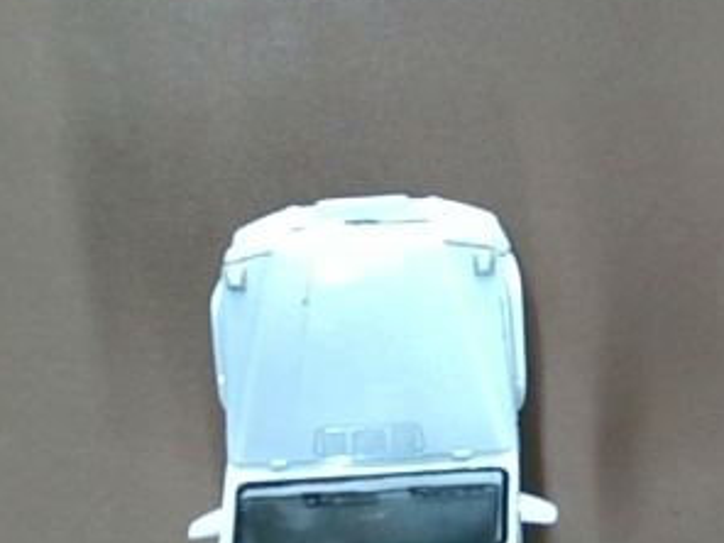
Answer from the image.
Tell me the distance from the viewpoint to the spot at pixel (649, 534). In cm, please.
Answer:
17.7 cm
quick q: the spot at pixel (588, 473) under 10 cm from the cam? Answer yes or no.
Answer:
No
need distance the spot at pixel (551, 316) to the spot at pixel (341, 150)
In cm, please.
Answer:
4.9 cm
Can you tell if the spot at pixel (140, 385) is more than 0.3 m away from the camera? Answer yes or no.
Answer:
No
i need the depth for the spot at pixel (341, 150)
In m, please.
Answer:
0.175 m
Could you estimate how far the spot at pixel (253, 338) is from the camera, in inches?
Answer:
5.9 in
